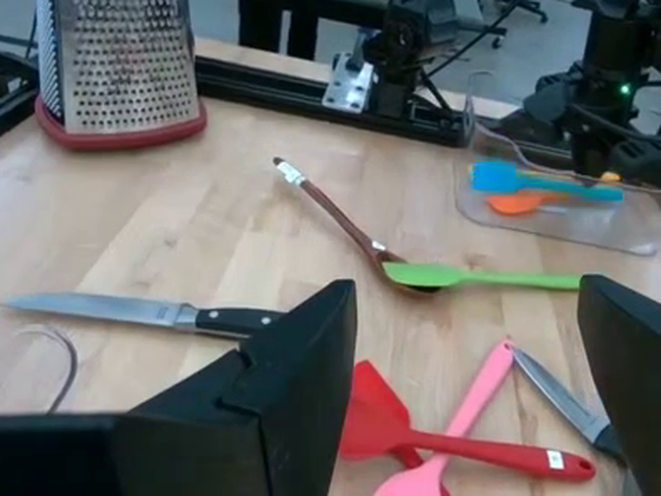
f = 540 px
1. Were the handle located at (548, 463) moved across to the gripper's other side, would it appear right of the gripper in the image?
No.
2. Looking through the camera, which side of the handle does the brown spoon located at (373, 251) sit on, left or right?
Left.
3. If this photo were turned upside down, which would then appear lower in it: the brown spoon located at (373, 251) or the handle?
The brown spoon.
